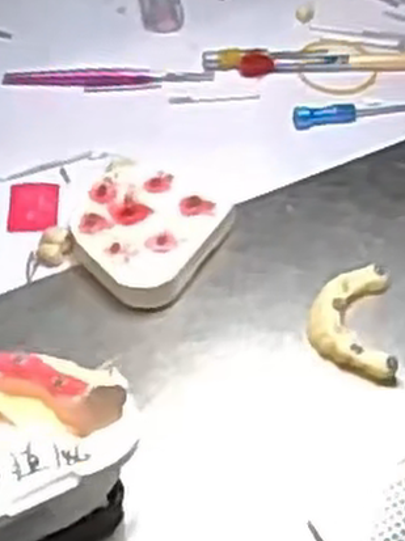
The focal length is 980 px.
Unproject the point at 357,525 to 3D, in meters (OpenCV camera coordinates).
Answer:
(0.055, 0.091, 0.338)

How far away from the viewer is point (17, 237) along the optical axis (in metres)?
0.434

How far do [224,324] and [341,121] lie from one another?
0.431ft

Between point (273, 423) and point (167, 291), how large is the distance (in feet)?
0.230

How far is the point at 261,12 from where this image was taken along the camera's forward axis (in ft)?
1.733

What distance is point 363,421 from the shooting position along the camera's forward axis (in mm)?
370

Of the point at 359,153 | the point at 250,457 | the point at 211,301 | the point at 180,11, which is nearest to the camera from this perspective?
the point at 250,457

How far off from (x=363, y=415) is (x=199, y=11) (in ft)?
0.820

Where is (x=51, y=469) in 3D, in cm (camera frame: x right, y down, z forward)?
(-4.8, 6.3, 31.1)

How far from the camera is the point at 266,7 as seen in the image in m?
0.529

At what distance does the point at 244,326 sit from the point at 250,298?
0.61 inches

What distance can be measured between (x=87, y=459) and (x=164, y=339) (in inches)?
3.63

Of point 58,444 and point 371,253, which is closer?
point 58,444

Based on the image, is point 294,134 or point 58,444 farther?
point 294,134

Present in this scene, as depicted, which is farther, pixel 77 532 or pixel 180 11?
pixel 180 11

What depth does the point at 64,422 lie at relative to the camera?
32.8 cm

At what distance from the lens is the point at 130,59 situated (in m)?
0.504

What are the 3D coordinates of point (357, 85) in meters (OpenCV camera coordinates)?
(0.077, -0.091, 0.494)

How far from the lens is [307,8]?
0.526 metres

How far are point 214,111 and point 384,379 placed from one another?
0.552 ft

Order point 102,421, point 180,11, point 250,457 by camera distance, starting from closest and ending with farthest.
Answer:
point 102,421 → point 250,457 → point 180,11

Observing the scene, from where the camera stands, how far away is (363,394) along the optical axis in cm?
37.7

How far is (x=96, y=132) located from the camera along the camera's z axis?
1.551ft
